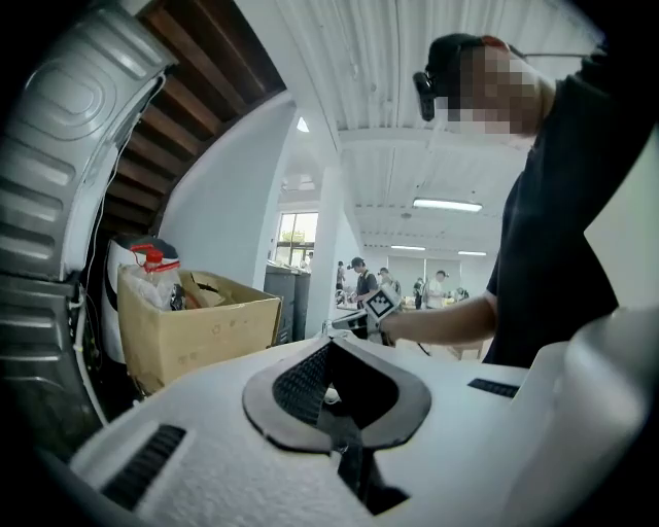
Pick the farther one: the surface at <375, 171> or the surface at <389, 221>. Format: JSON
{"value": "surface at <389, 221>"}

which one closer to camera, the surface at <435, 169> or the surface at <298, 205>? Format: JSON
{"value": "surface at <435, 169>"}

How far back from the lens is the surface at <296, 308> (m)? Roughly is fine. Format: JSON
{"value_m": 1.6}

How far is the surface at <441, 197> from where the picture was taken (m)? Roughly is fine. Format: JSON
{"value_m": 2.2}

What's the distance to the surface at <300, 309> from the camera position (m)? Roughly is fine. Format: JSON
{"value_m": 1.7}

